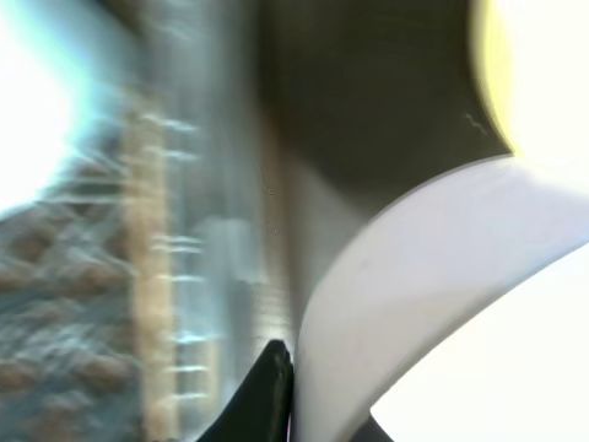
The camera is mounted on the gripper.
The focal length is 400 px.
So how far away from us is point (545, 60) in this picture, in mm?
Depth: 209 mm.
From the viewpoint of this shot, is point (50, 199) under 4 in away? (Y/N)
N.
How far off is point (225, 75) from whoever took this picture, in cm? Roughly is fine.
Maybe 20 cm.
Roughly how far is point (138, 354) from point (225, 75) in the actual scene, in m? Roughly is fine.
That's roughly 0.16 m.
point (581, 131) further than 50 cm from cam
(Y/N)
N.
